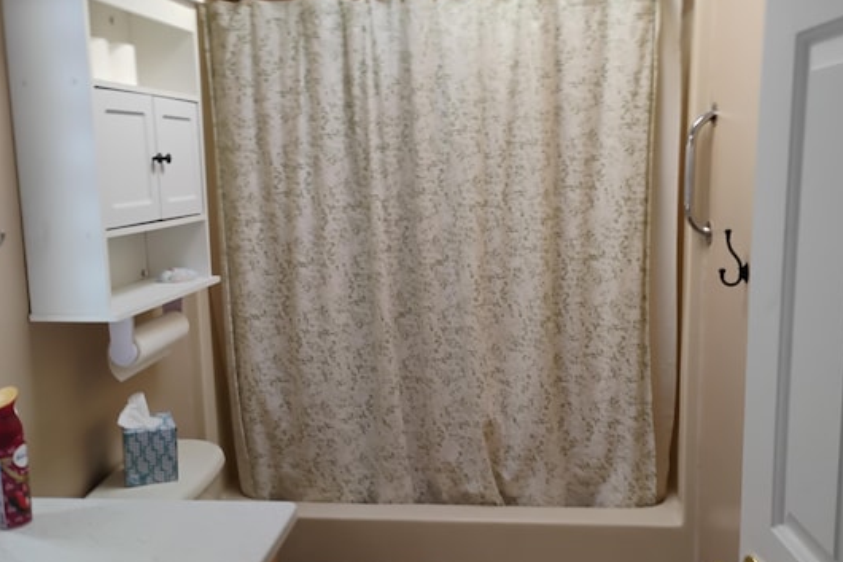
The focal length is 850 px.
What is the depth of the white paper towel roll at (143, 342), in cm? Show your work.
Endpoints: (109, 331), (189, 331)
Real span ≈ 18.3 cm
Span in the image = 189 − 109 = 80 px
Depth = focal length × real span ÷ span in the image = 850 × 18.3 ÷ 80 = 194.4 cm
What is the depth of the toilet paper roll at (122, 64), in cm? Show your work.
Endpoints: (121, 42), (125, 84)
Real span ≈ 9.3 cm
Span in the image = √((125 − 121)² + (84 − 42)²) = 42 px
Depth = focal length × real span ÷ span in the image = 850 × 9.3 ÷ 42 = 188.2 cm
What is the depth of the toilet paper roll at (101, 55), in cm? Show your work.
Endpoints: (99, 37), (101, 80)
Real span ≈ 9.0 cm
Span in the image = √((101 − 99)² + (80 − 37)²) = 43 px
Depth = focal length × real span ÷ span in the image = 850 × 9.0 ÷ 43 = 177.9 cm
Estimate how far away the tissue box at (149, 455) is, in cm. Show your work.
Endpoints: (153, 415), (153, 485)
Real span ≈ 16.0 cm
Span in the image = 485 − 415 = 70 px
Depth = focal length × real span ÷ span in the image = 850 × 16.0 ÷ 70 = 194.3 cm
